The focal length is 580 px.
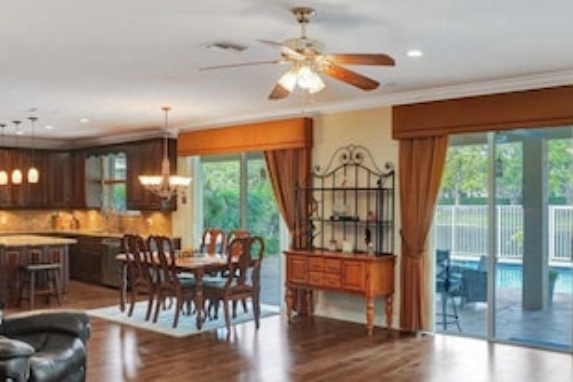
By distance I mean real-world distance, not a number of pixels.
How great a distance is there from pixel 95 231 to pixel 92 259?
0.73m

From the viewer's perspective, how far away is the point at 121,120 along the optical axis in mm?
8789

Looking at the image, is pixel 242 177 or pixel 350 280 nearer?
pixel 350 280

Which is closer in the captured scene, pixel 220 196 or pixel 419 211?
pixel 419 211

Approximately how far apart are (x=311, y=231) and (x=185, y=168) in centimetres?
299

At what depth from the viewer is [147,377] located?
4909 millimetres

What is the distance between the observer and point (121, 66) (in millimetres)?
5328

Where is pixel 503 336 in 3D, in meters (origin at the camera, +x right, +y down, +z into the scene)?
(2.28, 1.52, 5.75)

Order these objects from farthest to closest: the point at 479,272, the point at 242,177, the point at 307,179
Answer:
the point at 242,177 → the point at 307,179 → the point at 479,272

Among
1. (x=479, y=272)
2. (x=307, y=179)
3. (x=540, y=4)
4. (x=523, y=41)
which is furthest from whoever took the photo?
(x=307, y=179)

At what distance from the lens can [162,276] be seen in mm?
6991

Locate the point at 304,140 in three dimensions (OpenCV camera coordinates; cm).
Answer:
(25, -63, 728)

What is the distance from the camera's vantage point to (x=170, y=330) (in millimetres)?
6565

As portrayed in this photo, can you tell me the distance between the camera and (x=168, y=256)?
6.91m

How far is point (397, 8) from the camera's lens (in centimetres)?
352

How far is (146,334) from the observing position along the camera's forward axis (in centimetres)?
647

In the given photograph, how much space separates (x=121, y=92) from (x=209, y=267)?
7.07 ft

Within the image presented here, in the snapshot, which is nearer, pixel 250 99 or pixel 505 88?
pixel 505 88

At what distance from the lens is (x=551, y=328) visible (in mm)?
5445

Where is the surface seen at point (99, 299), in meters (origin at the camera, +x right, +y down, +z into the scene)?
(-2.71, 1.60, 8.88)

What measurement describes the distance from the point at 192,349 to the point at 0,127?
608cm

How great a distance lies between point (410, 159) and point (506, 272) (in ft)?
5.28

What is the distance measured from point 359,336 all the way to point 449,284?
1148 mm
